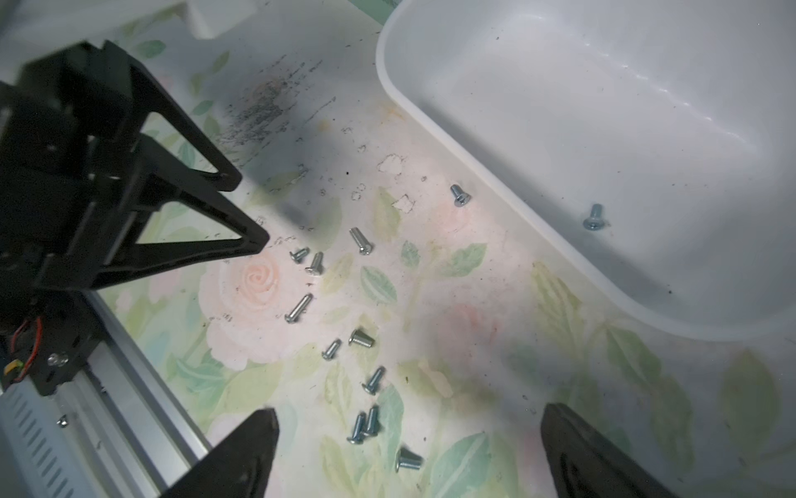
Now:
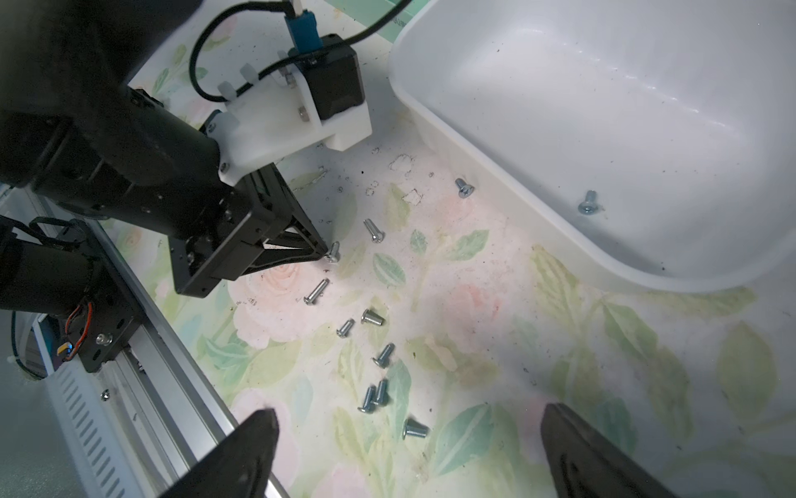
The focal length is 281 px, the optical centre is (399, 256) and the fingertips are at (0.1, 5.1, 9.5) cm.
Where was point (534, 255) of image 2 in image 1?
[534, 272]
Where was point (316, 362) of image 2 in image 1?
[300, 386]
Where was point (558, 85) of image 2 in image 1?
[563, 82]
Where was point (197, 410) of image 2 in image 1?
[169, 436]
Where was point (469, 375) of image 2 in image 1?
[465, 402]
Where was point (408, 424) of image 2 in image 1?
[401, 455]
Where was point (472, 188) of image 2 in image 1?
[468, 196]
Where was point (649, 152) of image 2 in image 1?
[658, 162]
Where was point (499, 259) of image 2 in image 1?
[498, 276]
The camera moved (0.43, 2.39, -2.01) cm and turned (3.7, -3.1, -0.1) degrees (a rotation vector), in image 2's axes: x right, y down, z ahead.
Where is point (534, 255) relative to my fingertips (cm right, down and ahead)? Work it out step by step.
Same point in image 1: (534, 272)
Lens distortion: small
Corrected for the turn = (534, 272) rotated by (-3.7, 3.1, 0.1) degrees = (554, 291)
Shift in y = 291 − 255 = 36 px
Pixels from centre = 291 − 256 = 35 px
Depth = (focal length × move down − pixels from centre × move ahead) ÷ shift = (281 × 2.39 − 35 × (-2.01)) ÷ 36 = (671.59 − (-70.35)) ÷ 36 = 741.94 ÷ 36 = 20.6 cm
Right of the camera = (x − centre x) × depth ÷ focal length = (534 − 399) × 20.6 ÷ 281 = 9.9 cm
Down from the camera = (y − centre y) × depth ÷ focal length = (255 − 256) × 20.6 ÷ 281 = -0.1 cm
From the fingertips = (right, down, depth) − fingertips = (9.9, -0.1, 20.6) − (0.1, 5.1, 9.5) = (9.8, -5.2, 11.1) cm
Between the fingers? no
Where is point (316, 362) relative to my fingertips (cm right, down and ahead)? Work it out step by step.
Same point in image 1: (300, 386)
Lens distortion: small
Corrected for the turn = (300, 386) rotated by (-3.7, 3.1, 0.1) degrees = (314, 406)
Shift in y = 406 − 362 = 44 px
Pixels from centre = 406 − 256 = 150 px
Depth = (focal length × move down − pixels from centre × move ahead) ÷ shift = (281 × 2.39 − 150 × (-2.01)) ÷ 44 = (671.59 − (-301.5)) ÷ 44 = 973.09 ÷ 44 = 22.1 cm
Right of the camera ≈ -6.5 cm
Down from the camera ≈ 7.8 cm
From the fingertips = (right, down, depth) − fingertips = (-6.5, 7.8, 22.1) − (0.1, 5.1, 9.5) = (-6.6, 2.7, 12.6) cm
Between the fingers? no
